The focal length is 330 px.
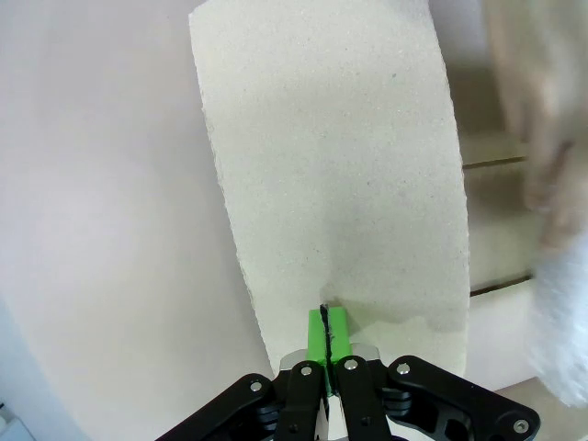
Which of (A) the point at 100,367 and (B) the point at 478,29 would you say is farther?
(A) the point at 100,367

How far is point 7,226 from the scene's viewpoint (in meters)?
0.28

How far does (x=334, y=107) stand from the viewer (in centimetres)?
12.5

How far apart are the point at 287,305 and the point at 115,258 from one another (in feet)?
0.60

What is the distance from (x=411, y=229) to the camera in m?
0.13

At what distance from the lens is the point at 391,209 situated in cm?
12.9

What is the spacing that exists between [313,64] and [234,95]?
0.119 feet

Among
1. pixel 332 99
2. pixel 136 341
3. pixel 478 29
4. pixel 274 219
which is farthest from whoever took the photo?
pixel 136 341

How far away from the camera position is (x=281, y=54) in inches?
4.88

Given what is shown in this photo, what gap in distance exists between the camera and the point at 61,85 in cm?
22.3

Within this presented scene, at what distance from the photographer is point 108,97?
221 mm

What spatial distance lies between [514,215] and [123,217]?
0.992 feet

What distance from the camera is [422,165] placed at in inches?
4.77

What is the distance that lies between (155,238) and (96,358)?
185 mm

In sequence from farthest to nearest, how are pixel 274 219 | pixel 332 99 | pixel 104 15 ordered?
pixel 104 15 > pixel 274 219 > pixel 332 99

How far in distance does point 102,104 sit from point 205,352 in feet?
0.74

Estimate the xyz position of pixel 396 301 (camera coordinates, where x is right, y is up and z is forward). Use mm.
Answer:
(46, -34, 138)

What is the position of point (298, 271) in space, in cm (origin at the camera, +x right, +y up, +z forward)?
(0.3, -2.1, 14.8)

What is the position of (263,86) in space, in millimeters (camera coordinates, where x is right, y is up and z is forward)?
(-12, 57, 130)

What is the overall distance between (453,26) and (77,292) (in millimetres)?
393

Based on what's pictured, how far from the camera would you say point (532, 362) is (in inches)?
9.20

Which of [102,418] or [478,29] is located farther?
[102,418]
